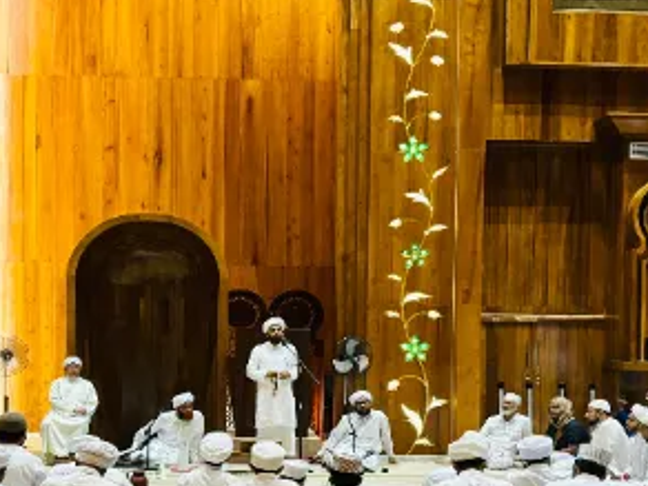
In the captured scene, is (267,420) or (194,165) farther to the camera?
(194,165)

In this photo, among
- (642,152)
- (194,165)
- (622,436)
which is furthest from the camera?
(194,165)

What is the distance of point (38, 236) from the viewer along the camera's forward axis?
1253cm

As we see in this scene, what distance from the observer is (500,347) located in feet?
36.4

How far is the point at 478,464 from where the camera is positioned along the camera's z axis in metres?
6.30

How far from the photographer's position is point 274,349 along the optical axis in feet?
33.8

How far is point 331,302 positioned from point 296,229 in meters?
0.76

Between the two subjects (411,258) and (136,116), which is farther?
(136,116)

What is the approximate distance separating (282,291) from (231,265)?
1.75 ft

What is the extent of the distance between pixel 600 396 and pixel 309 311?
2.88m

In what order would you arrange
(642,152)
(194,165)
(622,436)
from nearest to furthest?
1. (622,436)
2. (642,152)
3. (194,165)

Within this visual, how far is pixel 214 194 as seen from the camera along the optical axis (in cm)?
1268

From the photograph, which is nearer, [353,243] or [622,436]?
[622,436]

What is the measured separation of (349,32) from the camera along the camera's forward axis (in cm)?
1092

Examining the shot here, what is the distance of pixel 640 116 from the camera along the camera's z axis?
1076 cm

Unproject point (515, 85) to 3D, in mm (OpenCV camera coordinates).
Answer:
(1538, -1257, 11100)

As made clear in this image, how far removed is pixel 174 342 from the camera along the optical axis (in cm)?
1219

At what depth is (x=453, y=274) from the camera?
10647mm

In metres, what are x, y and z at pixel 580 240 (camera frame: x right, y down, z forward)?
(2.12, -0.01, 11.40)

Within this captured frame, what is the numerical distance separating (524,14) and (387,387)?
314 centimetres

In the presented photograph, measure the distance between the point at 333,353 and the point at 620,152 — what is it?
2.88 metres

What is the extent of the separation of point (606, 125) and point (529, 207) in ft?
3.17

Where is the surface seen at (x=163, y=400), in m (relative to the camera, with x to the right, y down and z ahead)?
(-1.44, 1.41, 12.11)
